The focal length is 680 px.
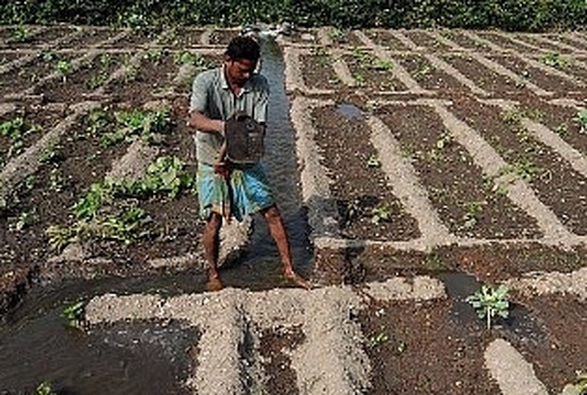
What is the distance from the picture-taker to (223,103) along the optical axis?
16.7 feet

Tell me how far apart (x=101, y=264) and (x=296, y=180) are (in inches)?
110

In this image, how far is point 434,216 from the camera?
22.3 ft

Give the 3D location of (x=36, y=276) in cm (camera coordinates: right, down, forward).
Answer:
(-208, 63, 573)

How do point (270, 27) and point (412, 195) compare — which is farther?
point (270, 27)

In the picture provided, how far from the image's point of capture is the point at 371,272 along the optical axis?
5.85 meters

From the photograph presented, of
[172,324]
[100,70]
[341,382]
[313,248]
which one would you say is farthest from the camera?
[100,70]

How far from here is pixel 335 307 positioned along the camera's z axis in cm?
511

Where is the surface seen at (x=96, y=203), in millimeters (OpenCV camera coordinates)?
(-1911, 46, 6770)

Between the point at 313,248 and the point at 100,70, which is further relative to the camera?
the point at 100,70

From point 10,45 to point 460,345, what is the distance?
46.6 feet

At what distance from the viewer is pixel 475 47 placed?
17031mm

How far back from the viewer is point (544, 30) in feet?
67.7

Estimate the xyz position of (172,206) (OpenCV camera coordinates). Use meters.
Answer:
(-1.22, 0.09, 7.07)

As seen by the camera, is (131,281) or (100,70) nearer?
(131,281)

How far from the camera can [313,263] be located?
6.04 m

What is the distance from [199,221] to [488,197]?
316cm

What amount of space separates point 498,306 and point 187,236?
2914mm

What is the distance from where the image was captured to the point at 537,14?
2024 cm

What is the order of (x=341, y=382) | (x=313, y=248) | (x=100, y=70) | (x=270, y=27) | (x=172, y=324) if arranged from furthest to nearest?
(x=270, y=27), (x=100, y=70), (x=313, y=248), (x=172, y=324), (x=341, y=382)

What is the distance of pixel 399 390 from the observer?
4366 mm

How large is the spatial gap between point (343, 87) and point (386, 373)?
848 centimetres

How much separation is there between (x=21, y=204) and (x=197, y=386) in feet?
11.8
